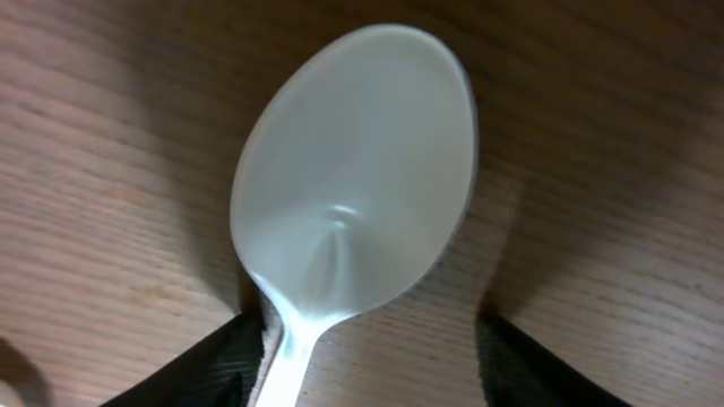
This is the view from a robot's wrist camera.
Your fingertips get to the white plastic spoon if you move the hand 0.00 m to the left, 0.04 m up and 0.01 m back.
